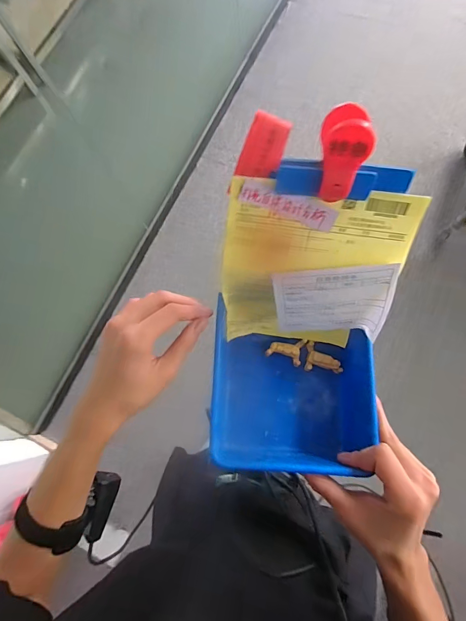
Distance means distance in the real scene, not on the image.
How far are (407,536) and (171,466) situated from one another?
43.8 centimetres

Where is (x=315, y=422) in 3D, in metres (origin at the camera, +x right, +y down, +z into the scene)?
(0.090, 0.123, 0.391)

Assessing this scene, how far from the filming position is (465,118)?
1.768 meters

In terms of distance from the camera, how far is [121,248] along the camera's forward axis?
1.760 m

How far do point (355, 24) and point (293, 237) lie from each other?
2420mm

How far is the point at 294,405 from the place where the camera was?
0.396 metres

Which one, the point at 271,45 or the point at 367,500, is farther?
the point at 271,45

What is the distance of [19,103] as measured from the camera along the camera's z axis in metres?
1.809

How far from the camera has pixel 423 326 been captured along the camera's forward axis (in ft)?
5.263

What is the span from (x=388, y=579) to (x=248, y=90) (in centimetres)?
210.2

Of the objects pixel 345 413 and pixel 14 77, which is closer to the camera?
pixel 345 413

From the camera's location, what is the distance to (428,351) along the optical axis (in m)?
1.588

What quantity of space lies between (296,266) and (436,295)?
1.539m

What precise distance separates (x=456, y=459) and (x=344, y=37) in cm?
225.0

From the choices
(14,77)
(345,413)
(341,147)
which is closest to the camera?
(341,147)

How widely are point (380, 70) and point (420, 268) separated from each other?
1.163 m

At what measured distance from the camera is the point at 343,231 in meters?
0.279

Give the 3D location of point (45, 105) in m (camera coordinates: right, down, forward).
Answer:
(-1.030, -1.122, 1.953)

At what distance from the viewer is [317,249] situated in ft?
0.943

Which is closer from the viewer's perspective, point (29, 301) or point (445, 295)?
point (445, 295)

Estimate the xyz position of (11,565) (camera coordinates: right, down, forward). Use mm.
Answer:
(-217, 249, 348)

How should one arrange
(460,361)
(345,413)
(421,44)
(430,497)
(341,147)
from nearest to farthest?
(341,147) → (430,497) → (345,413) → (460,361) → (421,44)

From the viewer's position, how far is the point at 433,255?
1596 mm
